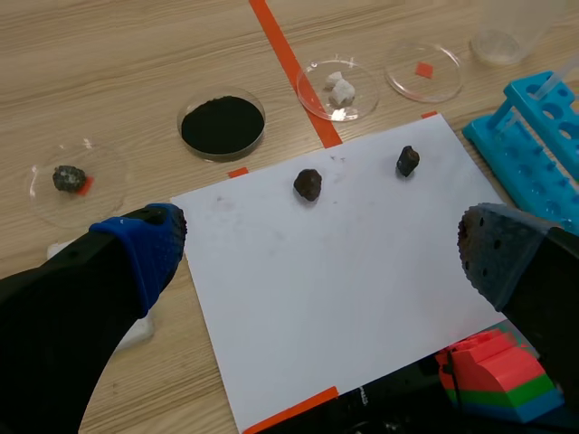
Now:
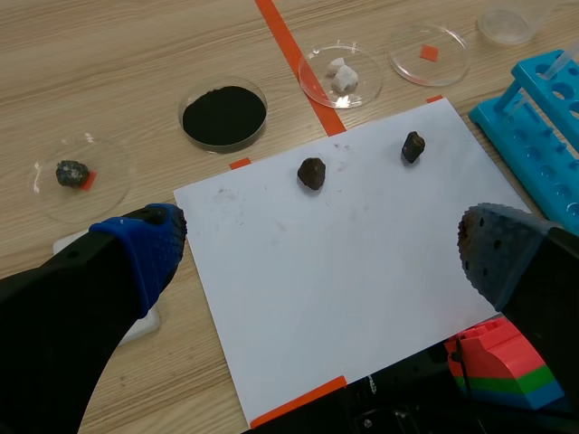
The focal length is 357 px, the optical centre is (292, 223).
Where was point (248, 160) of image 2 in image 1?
[245, 170]
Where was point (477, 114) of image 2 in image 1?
[470, 130]
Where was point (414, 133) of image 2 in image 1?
[409, 147]
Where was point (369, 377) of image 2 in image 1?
[360, 388]
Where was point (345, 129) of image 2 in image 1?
[341, 142]
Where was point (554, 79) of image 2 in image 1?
[544, 99]
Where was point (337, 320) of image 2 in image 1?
[331, 330]
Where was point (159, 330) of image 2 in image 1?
[153, 337]
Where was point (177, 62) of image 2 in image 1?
[177, 71]
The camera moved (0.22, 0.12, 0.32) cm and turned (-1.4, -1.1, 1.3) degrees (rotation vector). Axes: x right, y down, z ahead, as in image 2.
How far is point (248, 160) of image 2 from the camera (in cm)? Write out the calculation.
Match in image 1: (245, 170)
Lens distortion: small
Without the rotation = (245, 170) rotated by (1.4, 1.1, -1.3) degrees = (250, 162)
Shift in x = 250 - 248 = 2 px, too small to triangulate
Depth by eye: about 34.4 cm
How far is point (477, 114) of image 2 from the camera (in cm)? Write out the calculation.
Match in image 1: (470, 130)
Lens distortion: small
Without the rotation = (470, 130) rotated by (1.4, 1.1, -1.3) degrees = (478, 115)
Shift in x = 478 - 477 = 1 px, too small to triangulate
Depth by eye: about 35.7 cm
